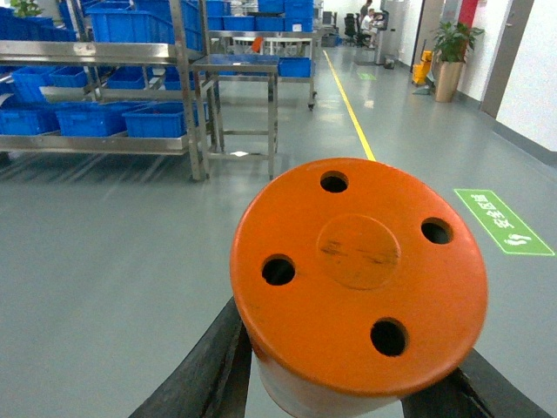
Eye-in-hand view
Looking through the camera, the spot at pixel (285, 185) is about 7 centimeters away.
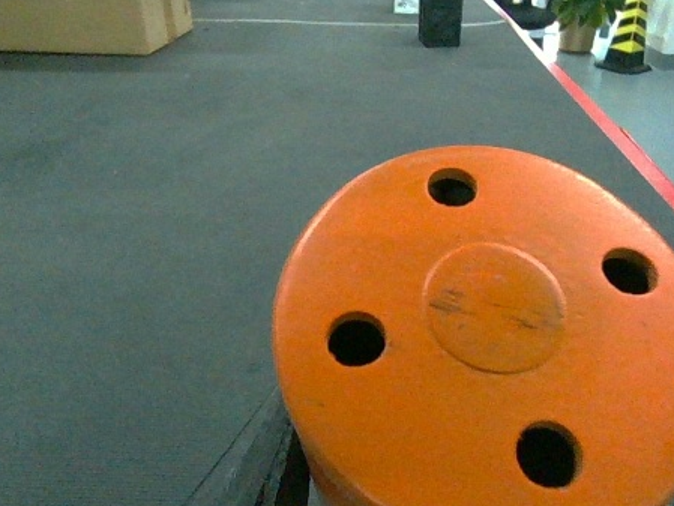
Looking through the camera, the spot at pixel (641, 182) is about 69 centimeters away.
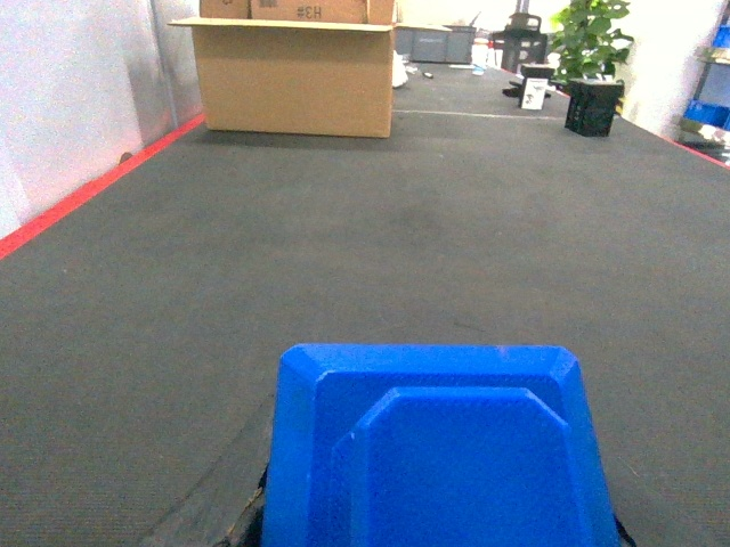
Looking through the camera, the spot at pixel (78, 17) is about 79 centimeters away.
